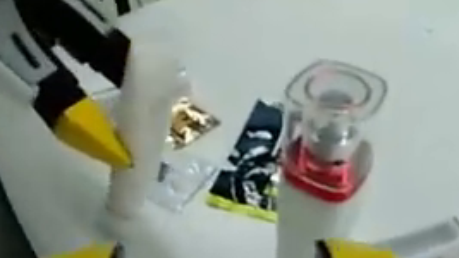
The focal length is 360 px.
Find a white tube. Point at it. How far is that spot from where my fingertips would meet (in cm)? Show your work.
Where the fingertips would meet: pixel (253, 232), depth ≈ 12.8 cm
White tube: pixel (155, 81), depth ≈ 19.1 cm
Ahead = object depth - fingertip depth = 19.1 - 12.8 = 6.3 cm
Right of the fingertips ≈ -4.7 cm
Down from the fingertips ≈ -5.7 cm
Straight-line distance = √(ahead² + right² + down²) = √(6.3² + (-4.7)² + (-5.7)²) = 9.7 cm
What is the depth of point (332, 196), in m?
0.15
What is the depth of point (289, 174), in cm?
16.3
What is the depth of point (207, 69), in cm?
47.5
